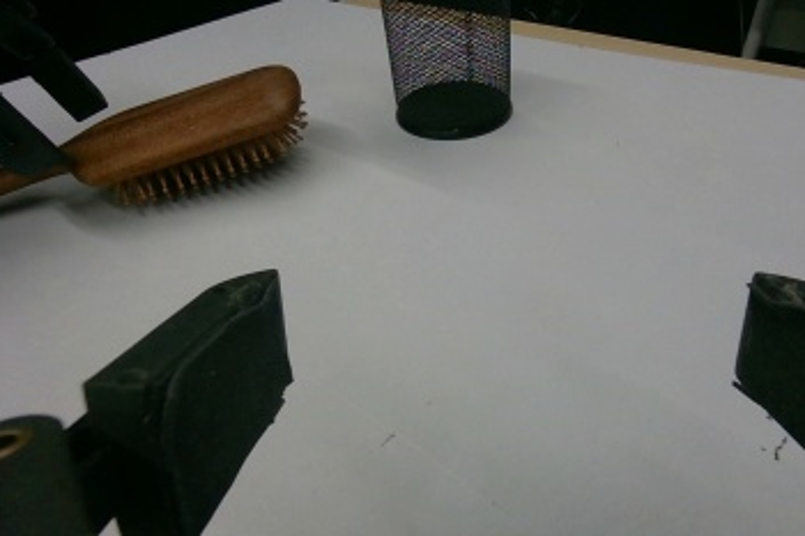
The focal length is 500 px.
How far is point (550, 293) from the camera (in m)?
0.22
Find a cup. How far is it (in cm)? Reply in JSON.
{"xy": [451, 63], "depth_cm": 29.8}
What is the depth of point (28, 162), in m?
0.25
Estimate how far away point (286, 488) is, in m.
0.16
